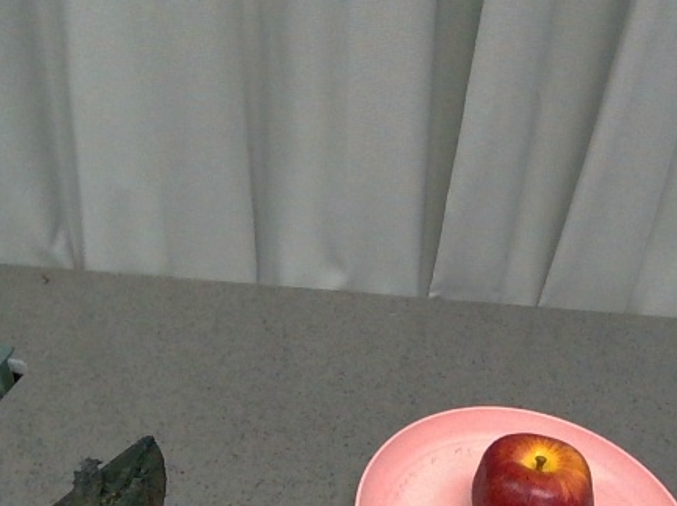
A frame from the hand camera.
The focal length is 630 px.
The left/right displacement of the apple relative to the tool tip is 95 millimetres to the right.
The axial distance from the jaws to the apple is 198 millimetres.
